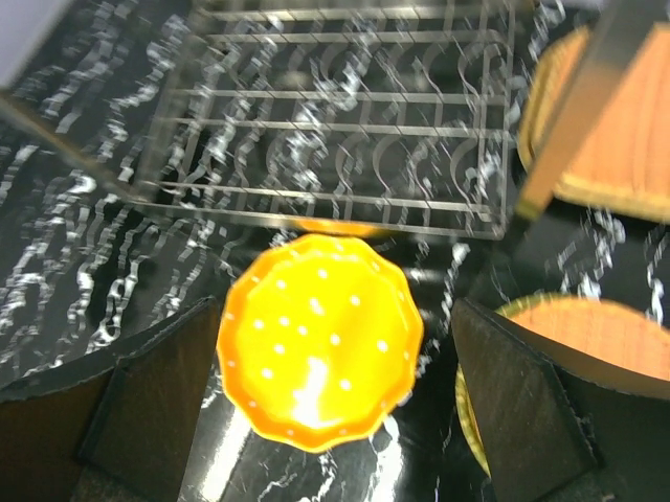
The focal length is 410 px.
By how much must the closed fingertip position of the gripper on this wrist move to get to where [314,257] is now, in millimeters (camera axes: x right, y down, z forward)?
(-23, -17, 266)

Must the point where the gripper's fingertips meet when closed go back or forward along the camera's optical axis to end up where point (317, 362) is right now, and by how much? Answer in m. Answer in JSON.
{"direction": "forward", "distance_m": 0.231}

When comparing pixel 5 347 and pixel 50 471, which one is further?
pixel 5 347

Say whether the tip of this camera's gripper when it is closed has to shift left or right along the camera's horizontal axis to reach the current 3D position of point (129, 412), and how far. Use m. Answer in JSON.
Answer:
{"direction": "left", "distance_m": 0.043}

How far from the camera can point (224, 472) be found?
0.392 meters

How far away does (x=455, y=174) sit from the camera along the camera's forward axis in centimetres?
44.6

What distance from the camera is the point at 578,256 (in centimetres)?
39.5

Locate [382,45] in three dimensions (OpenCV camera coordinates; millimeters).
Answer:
(55, -268, 520)

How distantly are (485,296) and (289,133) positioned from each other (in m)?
0.297

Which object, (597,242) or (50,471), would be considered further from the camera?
(597,242)

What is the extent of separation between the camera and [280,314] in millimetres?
406

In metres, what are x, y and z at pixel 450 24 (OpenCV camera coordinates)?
(0.140, -0.290, 0.509)

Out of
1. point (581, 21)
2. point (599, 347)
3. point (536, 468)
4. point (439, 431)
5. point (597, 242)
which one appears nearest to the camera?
point (536, 468)

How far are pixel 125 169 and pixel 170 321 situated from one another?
49.1cm

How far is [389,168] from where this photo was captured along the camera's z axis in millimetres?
463

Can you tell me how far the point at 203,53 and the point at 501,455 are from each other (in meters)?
0.623

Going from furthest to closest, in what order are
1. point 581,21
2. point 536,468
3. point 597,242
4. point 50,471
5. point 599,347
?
1. point 581,21
2. point 597,242
3. point 599,347
4. point 536,468
5. point 50,471

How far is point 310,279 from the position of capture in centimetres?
41.0

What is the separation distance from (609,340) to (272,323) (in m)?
0.299

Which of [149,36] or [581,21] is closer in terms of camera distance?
[581,21]

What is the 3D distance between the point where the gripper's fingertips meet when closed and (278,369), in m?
0.260

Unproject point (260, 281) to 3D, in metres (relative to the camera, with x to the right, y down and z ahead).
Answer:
(-0.081, 0.027, 0.420)

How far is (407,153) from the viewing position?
0.465 metres

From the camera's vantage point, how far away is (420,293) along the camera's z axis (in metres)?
0.412

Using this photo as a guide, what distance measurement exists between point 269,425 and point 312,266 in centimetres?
15.3

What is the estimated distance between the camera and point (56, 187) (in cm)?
54.5

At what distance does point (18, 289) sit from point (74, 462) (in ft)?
1.838
